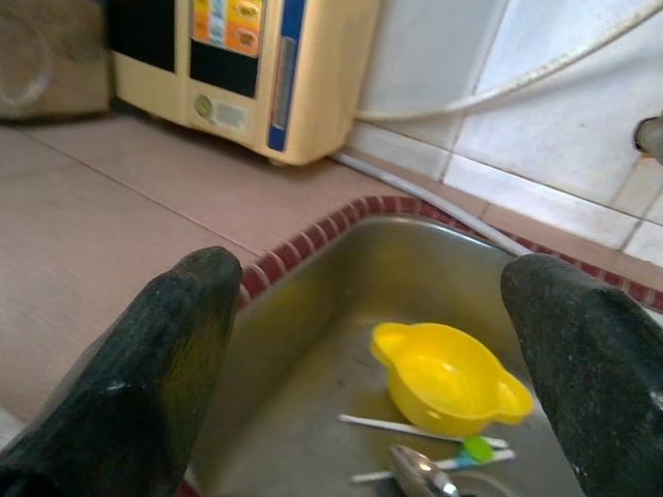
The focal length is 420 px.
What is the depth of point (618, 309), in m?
0.067
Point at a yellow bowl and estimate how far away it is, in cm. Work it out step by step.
Pixel: (445, 378)
Edges: (383, 323), (489, 424)
Size in the image = √((489 − 383)² + (424 − 323)²) = 146 px
True size ≈ 12.3 cm
Distance from the camera = focal length × true size ÷ size in the image = 420 × 12.3 ÷ 146 = 35.4 cm
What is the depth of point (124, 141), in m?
0.374
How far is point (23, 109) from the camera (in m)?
0.342
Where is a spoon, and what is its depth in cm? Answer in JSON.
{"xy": [420, 477], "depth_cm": 31.2}
